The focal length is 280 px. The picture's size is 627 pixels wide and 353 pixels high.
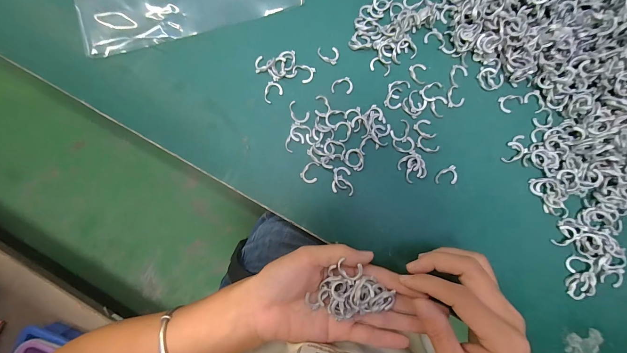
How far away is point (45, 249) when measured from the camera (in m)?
0.96

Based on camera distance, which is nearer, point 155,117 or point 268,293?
point 268,293

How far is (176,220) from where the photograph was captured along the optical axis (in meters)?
1.00

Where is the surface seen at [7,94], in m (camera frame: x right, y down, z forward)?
(-1.099, -0.296, 1.008)

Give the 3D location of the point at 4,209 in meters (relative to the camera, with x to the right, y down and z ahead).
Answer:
(-1.084, 0.114, 0.985)

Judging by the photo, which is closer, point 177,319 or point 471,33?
point 177,319

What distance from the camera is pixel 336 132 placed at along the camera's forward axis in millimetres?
274

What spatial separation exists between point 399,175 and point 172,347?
24.7 cm

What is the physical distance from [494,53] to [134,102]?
0.35 m

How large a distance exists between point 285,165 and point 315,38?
0.13m

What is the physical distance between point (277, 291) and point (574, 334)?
0.928 ft

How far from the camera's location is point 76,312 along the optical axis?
2.534 feet

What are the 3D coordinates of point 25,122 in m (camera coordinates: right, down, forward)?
(-1.044, -0.194, 1.015)

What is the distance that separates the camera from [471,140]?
0.28 meters

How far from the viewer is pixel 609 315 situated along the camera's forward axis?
0.26m

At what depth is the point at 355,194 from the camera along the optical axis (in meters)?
0.27

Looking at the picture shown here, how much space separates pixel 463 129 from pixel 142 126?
1.033ft

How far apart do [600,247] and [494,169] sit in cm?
11.4

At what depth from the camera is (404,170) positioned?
0.27m

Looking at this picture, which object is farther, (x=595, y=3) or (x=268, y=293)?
(x=595, y=3)

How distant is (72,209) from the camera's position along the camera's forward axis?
980mm
